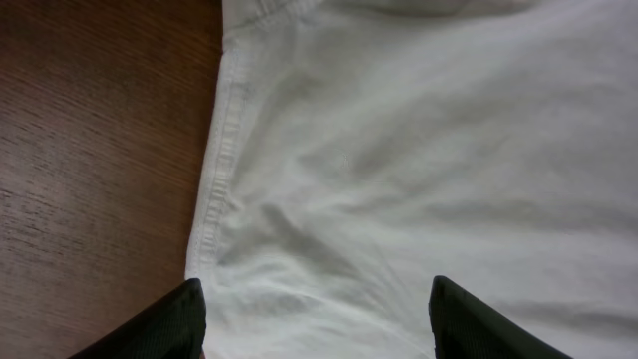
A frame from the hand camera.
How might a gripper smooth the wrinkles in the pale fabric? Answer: Grasp an edge and pull gently
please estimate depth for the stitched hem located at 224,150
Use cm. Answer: 14.5 cm
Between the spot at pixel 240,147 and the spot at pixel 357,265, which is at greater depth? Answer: the spot at pixel 357,265
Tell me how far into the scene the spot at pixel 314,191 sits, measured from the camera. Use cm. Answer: 15.3 cm
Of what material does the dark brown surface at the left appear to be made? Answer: Wood
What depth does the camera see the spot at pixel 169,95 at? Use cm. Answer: 13.7 cm
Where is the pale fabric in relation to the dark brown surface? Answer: On top of it
